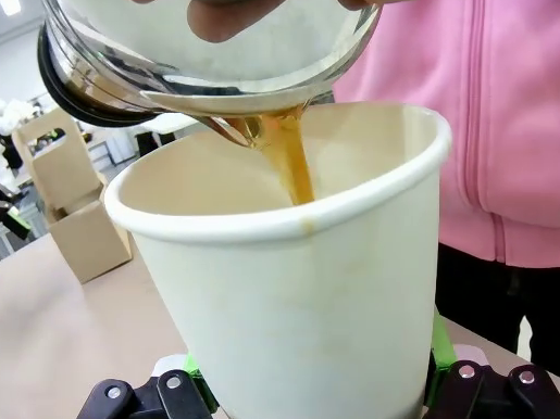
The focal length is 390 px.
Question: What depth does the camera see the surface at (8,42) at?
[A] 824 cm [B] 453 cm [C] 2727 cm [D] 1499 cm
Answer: B

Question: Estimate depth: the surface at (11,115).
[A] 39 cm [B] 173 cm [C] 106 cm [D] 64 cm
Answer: B

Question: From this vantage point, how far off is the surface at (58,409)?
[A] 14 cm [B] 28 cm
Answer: B

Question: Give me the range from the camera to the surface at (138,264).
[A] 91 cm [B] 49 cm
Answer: B

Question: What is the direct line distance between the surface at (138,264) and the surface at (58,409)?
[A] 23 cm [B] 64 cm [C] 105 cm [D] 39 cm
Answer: A

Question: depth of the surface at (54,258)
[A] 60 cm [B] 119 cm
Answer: A

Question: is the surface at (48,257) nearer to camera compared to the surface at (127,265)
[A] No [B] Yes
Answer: A

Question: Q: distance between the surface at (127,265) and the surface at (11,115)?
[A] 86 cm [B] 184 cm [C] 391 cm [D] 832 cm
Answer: B

